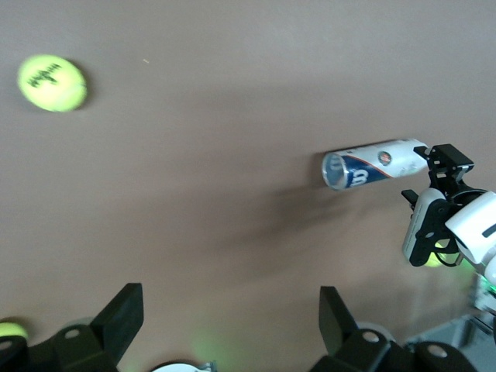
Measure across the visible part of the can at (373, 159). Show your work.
Physical size: about 7.1 cm
Endpoints: (371, 145), (378, 181)
Size in pixels = sqrt((378 - 371)^2 + (181 - 145)^2) = 37 px
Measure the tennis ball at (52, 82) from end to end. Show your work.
Physical size: about 6.7 cm
Endpoints: (52, 55), (52, 111)
Size in pixels = 111 - 55 = 56 px
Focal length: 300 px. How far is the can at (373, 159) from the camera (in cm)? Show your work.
Distance = focal length * physical size / size in pixels = 300 * 7.1 / 37 = 57.6 cm
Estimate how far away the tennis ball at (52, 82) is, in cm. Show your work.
Distance = focal length * physical size / size in pixels = 300 * 6.7 / 56 = 35.9 cm
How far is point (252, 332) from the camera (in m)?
0.695
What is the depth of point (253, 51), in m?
0.487
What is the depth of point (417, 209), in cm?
46.3
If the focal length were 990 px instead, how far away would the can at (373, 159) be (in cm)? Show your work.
Distance = focal length * physical size / size in pixels = 990 * 7.1 / 37 = 190.0 cm
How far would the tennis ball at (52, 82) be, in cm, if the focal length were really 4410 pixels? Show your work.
Distance = focal length * physical size / size in pixels = 4410 * 6.7 / 56 = 527.6 cm
